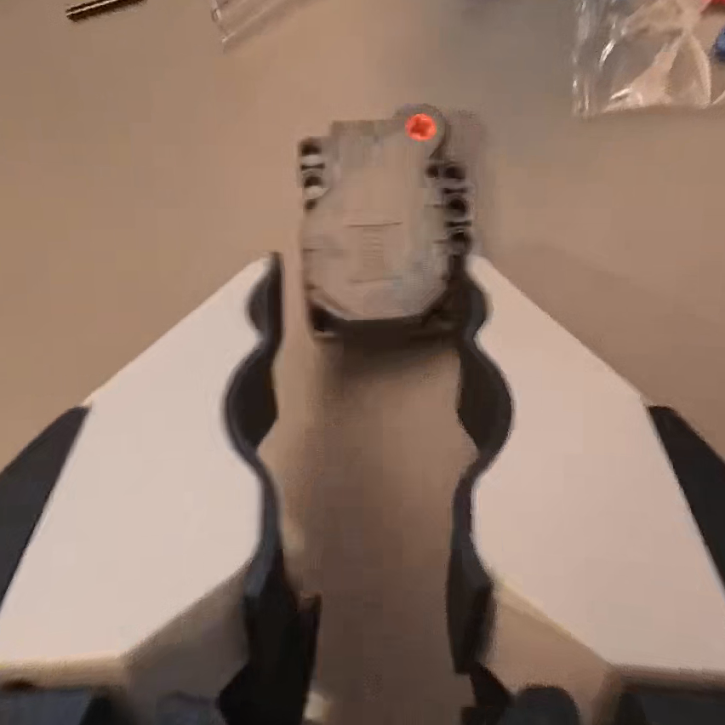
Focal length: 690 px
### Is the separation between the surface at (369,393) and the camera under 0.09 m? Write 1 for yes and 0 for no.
0

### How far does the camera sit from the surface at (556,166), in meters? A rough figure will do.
Roughly 0.17 m from the viewpoint.

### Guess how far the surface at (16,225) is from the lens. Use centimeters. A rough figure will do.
19 cm from the camera.

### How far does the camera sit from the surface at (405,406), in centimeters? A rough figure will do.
16 cm or so.

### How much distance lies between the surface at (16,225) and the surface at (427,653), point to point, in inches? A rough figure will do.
Roughly 6 in in a straight line.

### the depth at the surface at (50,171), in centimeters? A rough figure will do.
About 19 cm from the camera.

